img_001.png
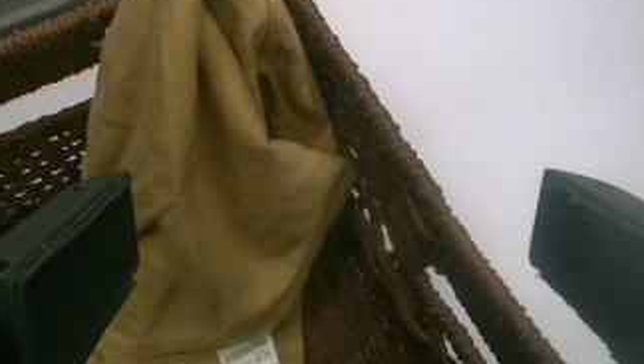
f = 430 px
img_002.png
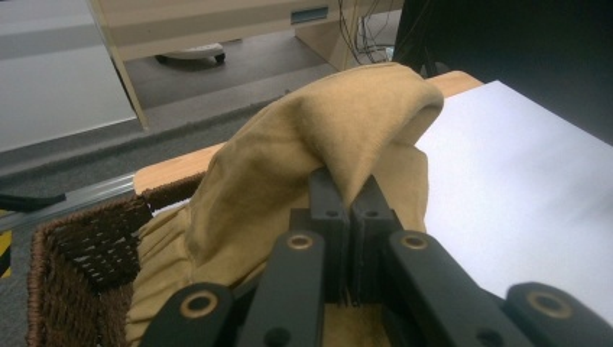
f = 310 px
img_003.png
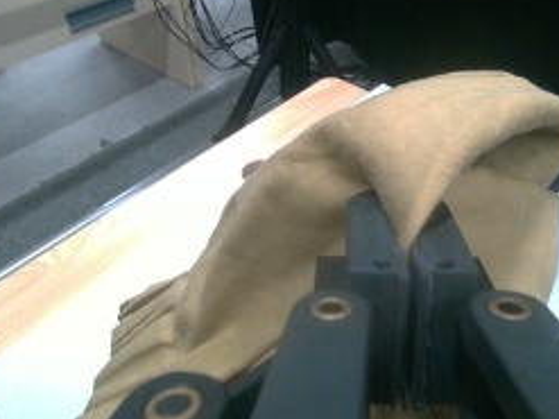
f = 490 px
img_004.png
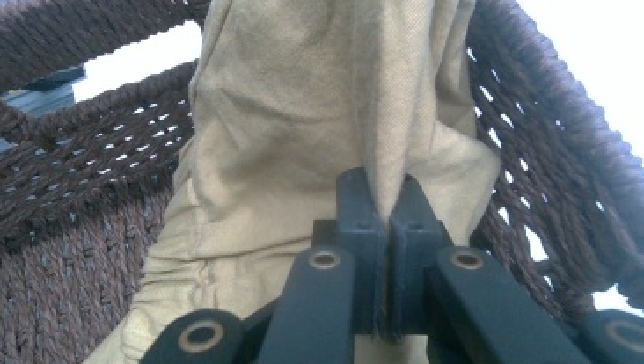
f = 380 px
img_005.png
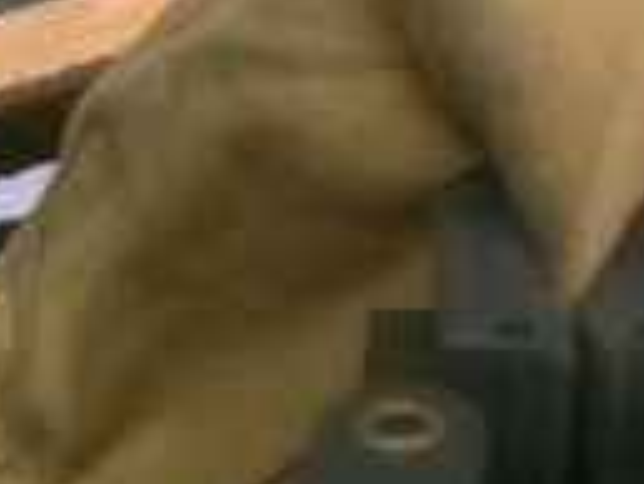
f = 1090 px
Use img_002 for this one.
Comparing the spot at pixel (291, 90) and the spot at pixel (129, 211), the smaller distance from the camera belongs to the spot at pixel (129, 211).
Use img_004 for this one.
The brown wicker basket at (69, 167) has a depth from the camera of 19.2 cm.
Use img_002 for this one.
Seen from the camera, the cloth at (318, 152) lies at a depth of 11.4 cm.
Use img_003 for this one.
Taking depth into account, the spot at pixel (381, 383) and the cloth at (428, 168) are 4.1 cm apart.
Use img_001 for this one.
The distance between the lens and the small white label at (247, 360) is 19.6 cm.
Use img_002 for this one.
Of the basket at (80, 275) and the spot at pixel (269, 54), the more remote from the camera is the spot at pixel (269, 54).
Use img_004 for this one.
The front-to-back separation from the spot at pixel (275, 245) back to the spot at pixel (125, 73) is 12.9 cm.
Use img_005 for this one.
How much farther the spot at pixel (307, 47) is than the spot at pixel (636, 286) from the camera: 3.7 cm.
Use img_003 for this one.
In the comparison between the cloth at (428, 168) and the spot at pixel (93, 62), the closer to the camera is the cloth at (428, 168).
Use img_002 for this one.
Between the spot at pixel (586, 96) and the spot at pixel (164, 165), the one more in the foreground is the spot at pixel (164, 165).
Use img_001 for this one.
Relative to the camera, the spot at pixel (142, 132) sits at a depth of 13.3 cm.
